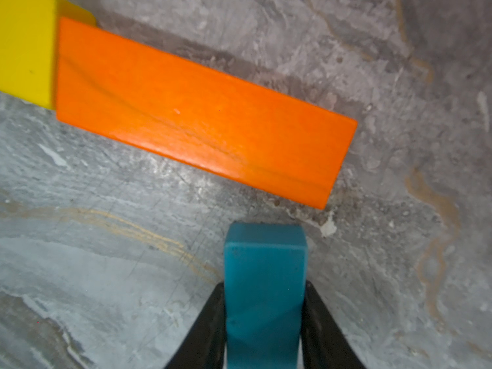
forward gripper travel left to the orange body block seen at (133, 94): 0.005 meters
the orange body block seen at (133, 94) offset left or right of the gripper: Left: 0.040 meters
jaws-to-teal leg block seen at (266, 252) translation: Left: 0.000 meters, up: 0.031 meters, back: 0.007 meters
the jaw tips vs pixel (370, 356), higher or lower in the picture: Higher
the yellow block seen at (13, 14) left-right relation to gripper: Left
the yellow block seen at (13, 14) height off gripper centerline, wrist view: Up: 0.097 meters
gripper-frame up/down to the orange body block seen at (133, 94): Up: 0.077 meters
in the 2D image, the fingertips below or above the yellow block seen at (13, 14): Below
